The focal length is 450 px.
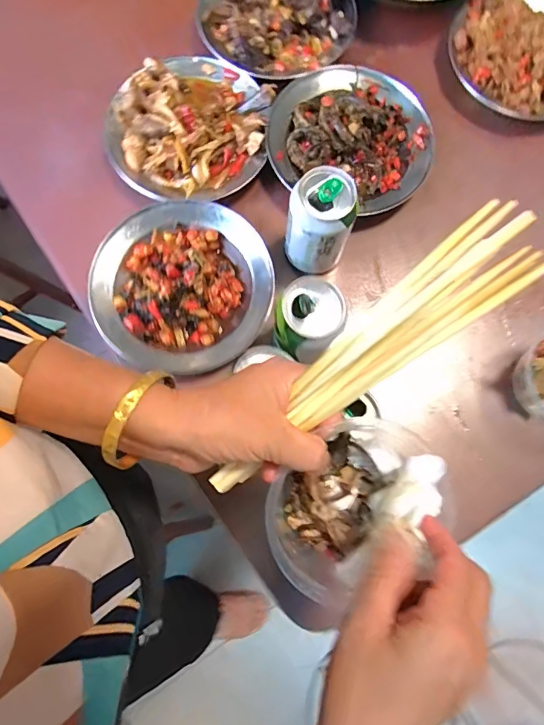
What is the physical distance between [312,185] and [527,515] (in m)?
1.171

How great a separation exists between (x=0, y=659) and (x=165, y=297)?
0.348m

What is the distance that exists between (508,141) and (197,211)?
38.6 centimetres

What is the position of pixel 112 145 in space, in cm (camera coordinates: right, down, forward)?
(-18.7, -25.4, 52.7)

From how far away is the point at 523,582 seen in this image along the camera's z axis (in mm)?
1120

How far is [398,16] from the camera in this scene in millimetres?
588

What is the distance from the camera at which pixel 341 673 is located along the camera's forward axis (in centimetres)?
21.7

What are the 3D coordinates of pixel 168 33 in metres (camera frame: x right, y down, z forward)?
(-0.159, -0.508, 0.695)

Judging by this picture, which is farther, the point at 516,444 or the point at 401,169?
the point at 401,169

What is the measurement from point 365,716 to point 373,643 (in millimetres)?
29

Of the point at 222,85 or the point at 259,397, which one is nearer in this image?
the point at 259,397

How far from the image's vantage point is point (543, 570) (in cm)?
111.5

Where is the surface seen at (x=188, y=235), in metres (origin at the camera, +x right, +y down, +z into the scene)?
(-0.094, -0.142, 0.503)

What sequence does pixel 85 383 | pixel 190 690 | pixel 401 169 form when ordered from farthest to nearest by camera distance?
pixel 190 690 → pixel 401 169 → pixel 85 383

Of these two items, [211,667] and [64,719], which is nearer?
[64,719]

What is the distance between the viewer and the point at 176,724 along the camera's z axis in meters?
1.133

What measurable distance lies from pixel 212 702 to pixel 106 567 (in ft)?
3.742

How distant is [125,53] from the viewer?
0.701 m

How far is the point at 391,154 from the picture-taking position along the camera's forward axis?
1.772 ft

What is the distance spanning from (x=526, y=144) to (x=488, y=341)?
0.254 meters

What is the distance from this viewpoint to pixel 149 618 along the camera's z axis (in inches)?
14.26

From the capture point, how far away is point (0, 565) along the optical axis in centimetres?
19.7

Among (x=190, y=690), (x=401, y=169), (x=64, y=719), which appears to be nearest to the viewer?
(x=64, y=719)
